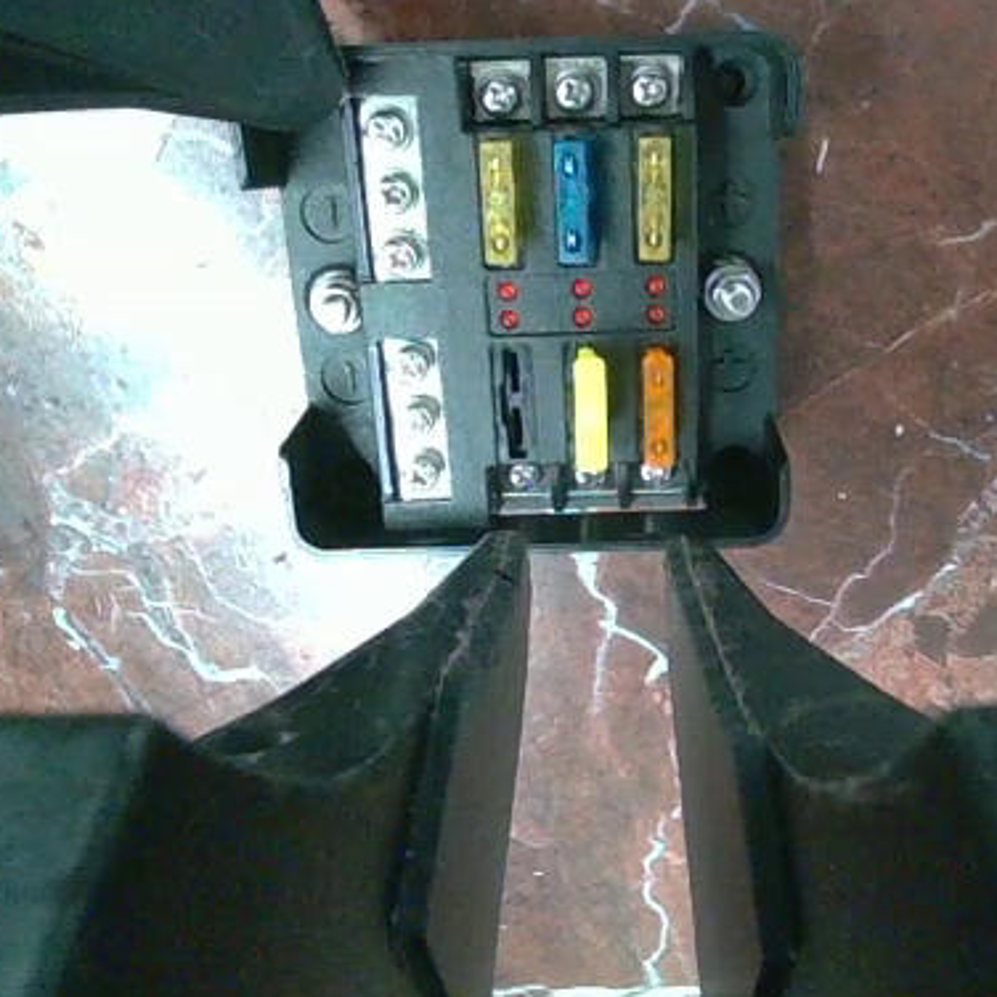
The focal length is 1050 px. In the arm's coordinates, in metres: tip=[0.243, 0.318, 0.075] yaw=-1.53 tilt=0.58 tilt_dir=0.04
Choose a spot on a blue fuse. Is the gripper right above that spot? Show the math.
Blue fuse: pixel (576, 152)
Going straight down, the gripper lands at: (572, 467)
Error right in the image ≈ 0.001 m
Error up in the image ≈ 0.054 m
Image right, in the arm's axes = (cos(yaw), sin(yaw)) = (cos(-1.53), sin(-1.53)) = (0.041, -0.999)
Image up, in the arm's axes = (-sin(yaw), cos(yaw)) = (0.999, 0.041)
Move = error right × image right + error up × image up = 0.001 × (0.041, -0.999) + 0.054 × (0.999, 0.041) = (0.054, 0.001) m
Target = tip + move = (0.243, 0.318) + (0.054, 0.001) = (0.297, 0.319) m
Distance to move = √(0.054² + 0.001²) = 0.054 m
Lined up (within 0.02 m)? 0.054 ≥ 0.02, so no
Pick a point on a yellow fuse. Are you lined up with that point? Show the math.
Yellow fuse: pixel (653, 144)
Going straight down, the gripper lands at: (572, 467)
Error right in the image ≈ 0.013 m
Error up in the image ≈ 0.056 m
Image right, in the arm's axes = (cos(yaw), sin(yaw)) = (cos(-1.53), sin(-1.53)) = (0.041, -0.999)
Image up, in the arm's axes = (-sin(yaw), cos(yaw)) = (0.999, 0.041)
Move = error right × image right + error up × image up = 0.013 × (0.041, -0.999) + 0.056 × (0.999, 0.041) = (0.056, -0.011) m
Target = tip + move = (0.243, 0.318) + (0.056, -0.011) = (0.299, 0.307) m
Distance to move = √(0.056² + (-0.011)²) = 0.057 m
Lined up (within 0.02 m)? 0.057 ≥ 0.02, so no
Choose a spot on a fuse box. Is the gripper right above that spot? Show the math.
Fuse box: pixel (534, 224)
Going straight down, the gripper lands at: (572, 467)
Error right in the image ≈ -0.006 m
Error up in the image ≈ 0.042 m
Image right, in the arm's axes = (cos(yaw), sin(yaw)) = (cos(-1.53), sin(-1.53)) = (0.041, -0.999)
Image up, in the arm's axes = (-sin(yaw), cos(yaw)) = (0.999, 0.041)
Move = error right × image right + error up × image up = -0.006 × (0.041, -0.999) + 0.042 × (0.999, 0.041) = (0.042, 0.008) m
Target = tip + move = (0.243, 0.318) + (0.042, 0.008) = (0.285, 0.326) m
Distance to move = √(0.042² + 0.008²) = 0.043 m
Lined up (within 0.02 m)? 0.043 ≥ 0.02, so no
